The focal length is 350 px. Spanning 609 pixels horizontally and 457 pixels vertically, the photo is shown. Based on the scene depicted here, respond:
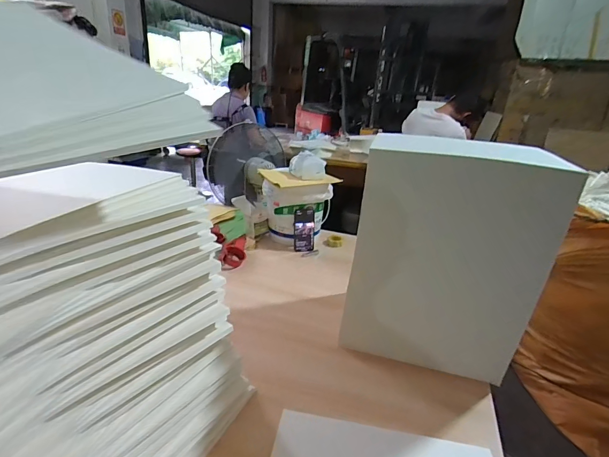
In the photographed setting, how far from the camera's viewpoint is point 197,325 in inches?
22.16

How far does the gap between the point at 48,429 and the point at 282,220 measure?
3.209ft

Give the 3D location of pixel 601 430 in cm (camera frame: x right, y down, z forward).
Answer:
(156.6, 106.6, 185.2)

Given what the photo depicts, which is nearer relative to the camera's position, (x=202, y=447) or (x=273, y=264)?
(x=202, y=447)

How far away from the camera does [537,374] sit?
1.934 meters

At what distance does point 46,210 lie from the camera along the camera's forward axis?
402 mm

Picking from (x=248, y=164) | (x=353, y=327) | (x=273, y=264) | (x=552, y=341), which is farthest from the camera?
(x=552, y=341)

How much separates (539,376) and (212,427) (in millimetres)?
2025

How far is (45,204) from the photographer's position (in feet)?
1.314

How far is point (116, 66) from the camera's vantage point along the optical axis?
19.69 inches

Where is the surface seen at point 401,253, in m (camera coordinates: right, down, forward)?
(0.196, 0.052, 0.712)

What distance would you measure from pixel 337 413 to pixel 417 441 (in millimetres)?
149

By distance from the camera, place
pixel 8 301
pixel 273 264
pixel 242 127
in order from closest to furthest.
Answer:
pixel 8 301 < pixel 273 264 < pixel 242 127

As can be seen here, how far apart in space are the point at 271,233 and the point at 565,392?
1783 mm

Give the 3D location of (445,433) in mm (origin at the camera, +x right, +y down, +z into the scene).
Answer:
(271, 394, 674)

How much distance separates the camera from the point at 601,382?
175.6cm

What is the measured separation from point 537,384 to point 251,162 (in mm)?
1966

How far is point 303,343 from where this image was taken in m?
0.860

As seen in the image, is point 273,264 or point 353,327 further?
point 273,264

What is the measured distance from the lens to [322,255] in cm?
129.5

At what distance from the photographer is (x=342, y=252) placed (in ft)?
4.317

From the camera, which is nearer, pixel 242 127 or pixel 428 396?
pixel 428 396
